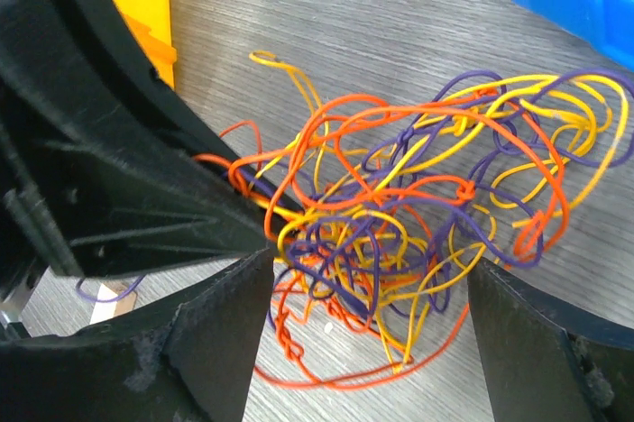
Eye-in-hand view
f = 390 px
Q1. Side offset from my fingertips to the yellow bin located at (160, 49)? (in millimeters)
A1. 157 left

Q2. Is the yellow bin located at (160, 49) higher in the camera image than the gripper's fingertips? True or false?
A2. True

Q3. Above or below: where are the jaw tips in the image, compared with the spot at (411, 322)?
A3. Above

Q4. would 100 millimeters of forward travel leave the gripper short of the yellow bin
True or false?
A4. True

